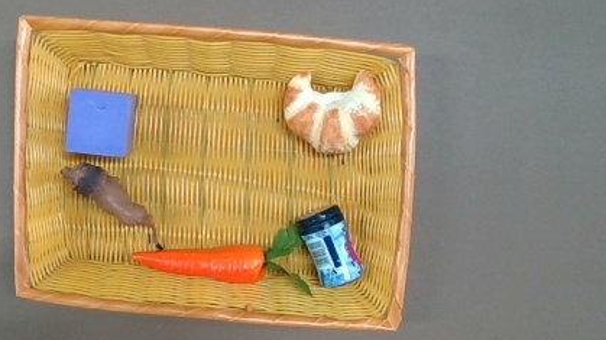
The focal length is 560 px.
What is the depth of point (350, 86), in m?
0.595
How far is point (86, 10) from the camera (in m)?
0.613
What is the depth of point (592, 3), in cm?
60.0
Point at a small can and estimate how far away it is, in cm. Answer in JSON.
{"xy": [330, 248], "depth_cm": 57.2}
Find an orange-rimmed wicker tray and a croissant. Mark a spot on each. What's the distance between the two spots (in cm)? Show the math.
Orange-rimmed wicker tray: at (404, 188), depth ≈ 55.8 cm
Croissant: at (333, 112), depth ≈ 56.0 cm
Gap in the image plane ≈ 10.4 cm
Depth gap = 56.0 − 55.8 = 0.2 cm
Distance = √(gap in the image plane² + depth gap²) = √(10.4² + 0.2²) = 10.4 cm
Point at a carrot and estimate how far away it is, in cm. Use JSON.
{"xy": [204, 262], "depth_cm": 59.6}
